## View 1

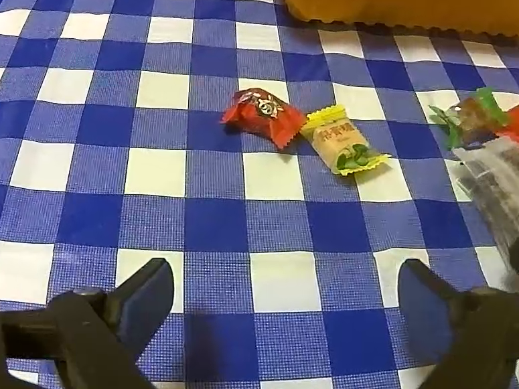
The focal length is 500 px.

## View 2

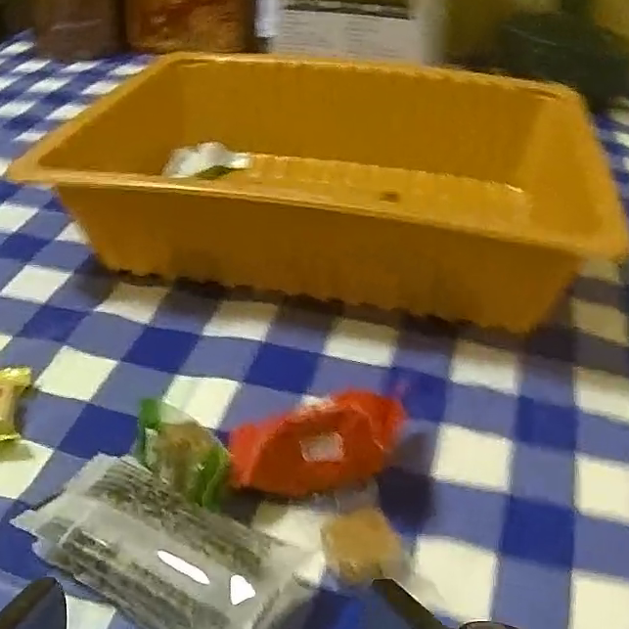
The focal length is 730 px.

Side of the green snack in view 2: left.
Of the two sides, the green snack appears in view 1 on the right.
